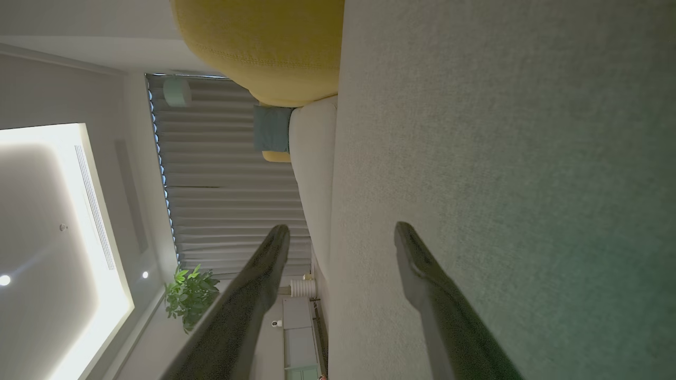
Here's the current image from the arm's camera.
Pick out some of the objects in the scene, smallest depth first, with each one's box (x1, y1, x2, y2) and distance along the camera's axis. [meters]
- beige fabric sofa: [329, 0, 676, 380]; 0.099 m
- yellow cushion: [172, 0, 344, 107]; 0.502 m
- white cabinet: [283, 297, 318, 380]; 2.600 m
- teal pillow: [254, 106, 294, 153]; 2.700 m
- yellow cushion: [262, 151, 291, 163]; 2.920 m
- green potted plant: [164, 264, 220, 334]; 3.274 m
- white ribbed pot: [290, 279, 317, 298]; 3.662 m
- gray curtain: [147, 74, 311, 279]; 3.846 m

